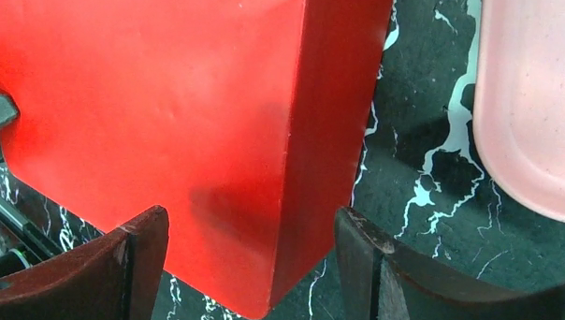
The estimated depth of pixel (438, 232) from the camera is 18.0 cm.
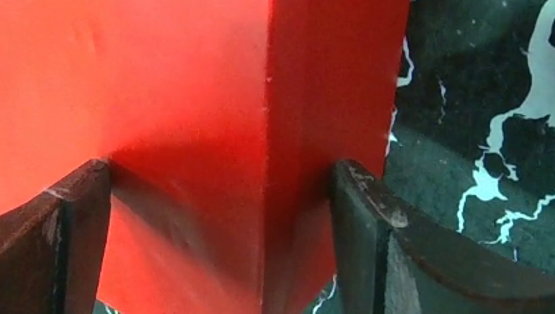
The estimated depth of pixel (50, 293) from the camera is 10.1 cm.
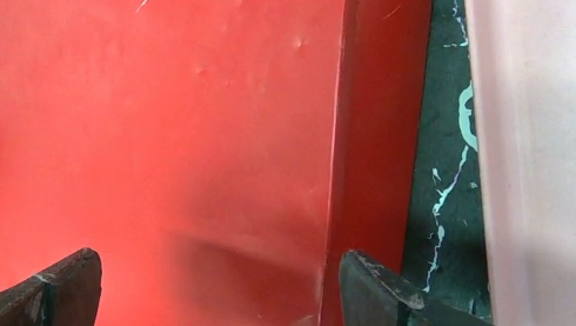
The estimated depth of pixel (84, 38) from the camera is 19.3 cm.
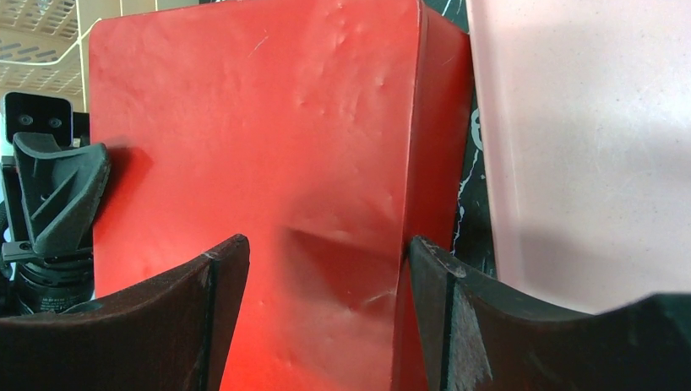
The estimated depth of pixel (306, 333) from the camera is 16.5 cm.
